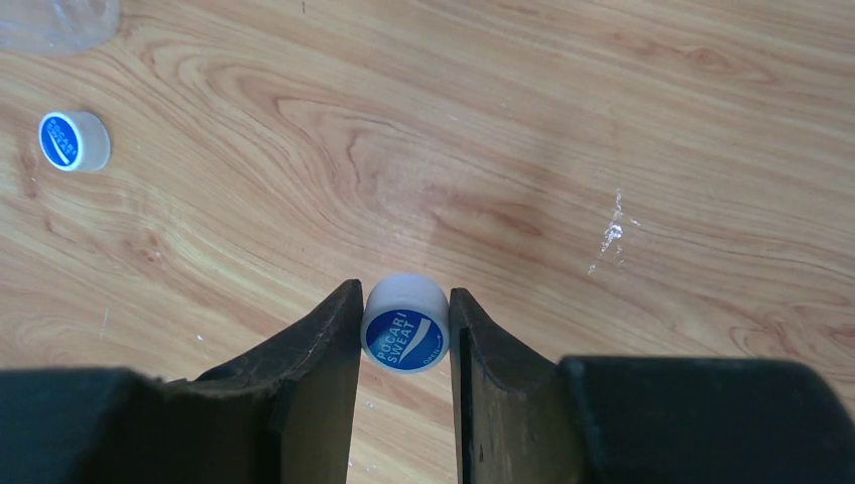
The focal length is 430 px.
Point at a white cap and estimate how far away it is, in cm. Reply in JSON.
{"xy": [73, 131], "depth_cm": 21.1}
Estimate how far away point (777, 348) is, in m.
0.159
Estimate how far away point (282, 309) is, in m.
0.218
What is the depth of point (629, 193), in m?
0.161
